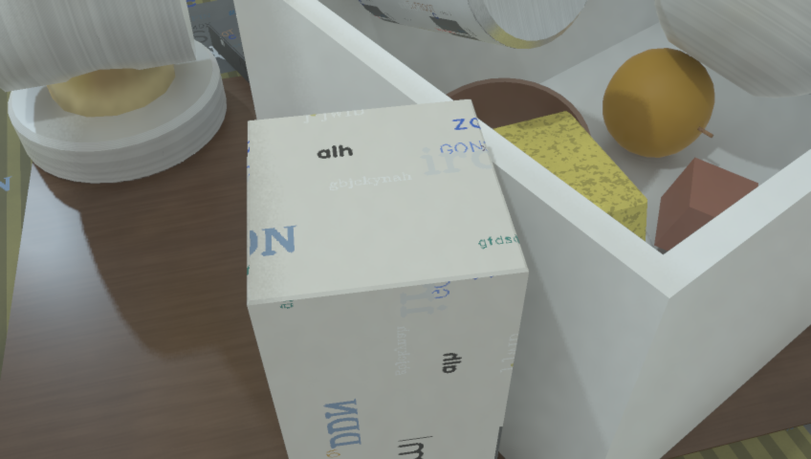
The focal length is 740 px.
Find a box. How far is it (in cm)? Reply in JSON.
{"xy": [383, 282], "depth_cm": 18.3}
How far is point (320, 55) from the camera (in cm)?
31.6
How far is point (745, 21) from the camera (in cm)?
37.8
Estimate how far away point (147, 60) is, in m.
0.463
